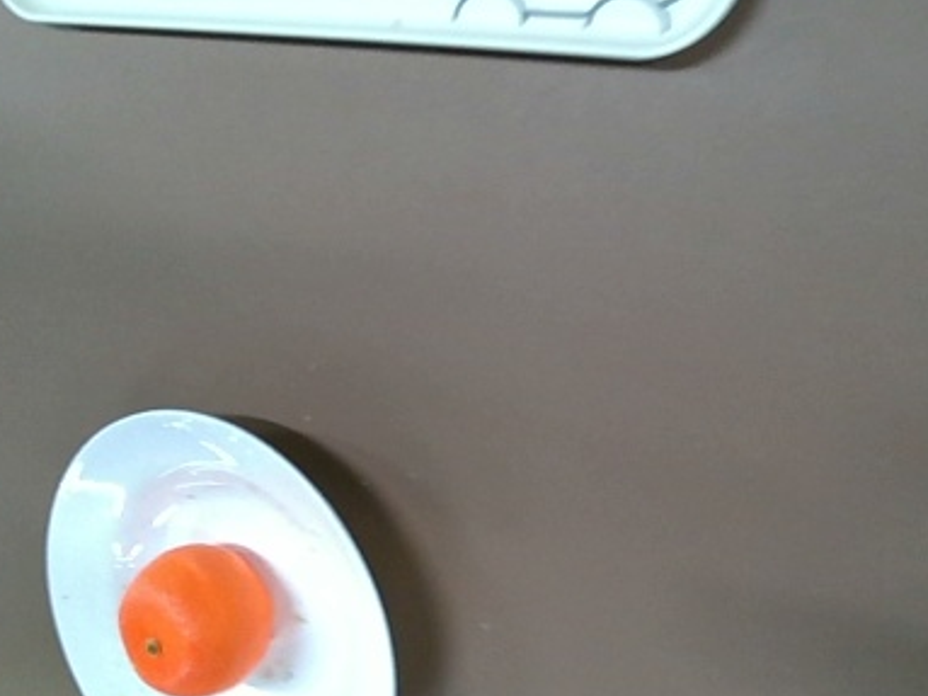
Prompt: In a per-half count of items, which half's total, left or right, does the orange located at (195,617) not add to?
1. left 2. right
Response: 2

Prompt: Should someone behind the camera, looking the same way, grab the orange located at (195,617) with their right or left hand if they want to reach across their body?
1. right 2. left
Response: 1

